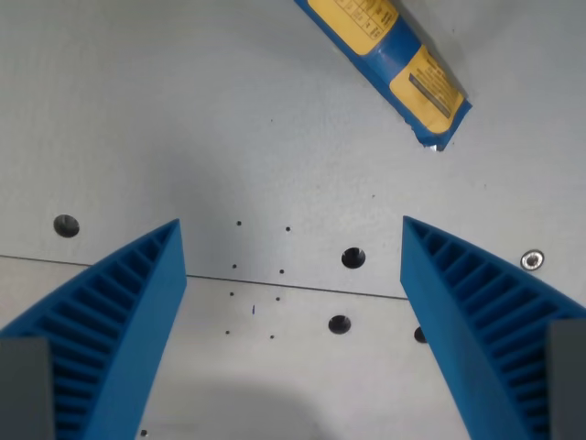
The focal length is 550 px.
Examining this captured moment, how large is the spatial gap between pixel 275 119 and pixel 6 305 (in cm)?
25.6

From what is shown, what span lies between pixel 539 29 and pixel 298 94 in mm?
154

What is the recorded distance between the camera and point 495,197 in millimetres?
394

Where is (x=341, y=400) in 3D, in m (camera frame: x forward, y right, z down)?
(0.472, 0.039, 0.148)

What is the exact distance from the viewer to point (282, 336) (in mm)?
445

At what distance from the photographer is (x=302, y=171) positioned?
1.268ft

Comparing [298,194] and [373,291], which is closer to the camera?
[298,194]

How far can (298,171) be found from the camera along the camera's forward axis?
1.268 ft

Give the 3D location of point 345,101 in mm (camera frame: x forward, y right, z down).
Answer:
(366, 33, -82)

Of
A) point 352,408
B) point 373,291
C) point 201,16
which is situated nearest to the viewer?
point 201,16

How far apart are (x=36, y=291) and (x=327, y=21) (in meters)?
0.29

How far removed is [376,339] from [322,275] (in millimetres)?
74

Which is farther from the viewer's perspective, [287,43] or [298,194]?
[298,194]

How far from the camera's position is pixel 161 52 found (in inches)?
13.86

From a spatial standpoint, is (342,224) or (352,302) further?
(352,302)

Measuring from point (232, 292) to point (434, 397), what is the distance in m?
0.20

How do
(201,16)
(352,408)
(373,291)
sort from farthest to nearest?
(352,408) > (373,291) > (201,16)

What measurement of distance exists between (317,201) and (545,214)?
16.4cm

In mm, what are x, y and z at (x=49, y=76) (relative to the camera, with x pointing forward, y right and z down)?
(357, -158, -96)

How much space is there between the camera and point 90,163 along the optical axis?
1.257 feet

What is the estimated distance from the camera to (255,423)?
0.48m

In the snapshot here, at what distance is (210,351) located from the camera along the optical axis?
1.479ft

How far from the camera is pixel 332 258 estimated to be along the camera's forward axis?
16.34 inches
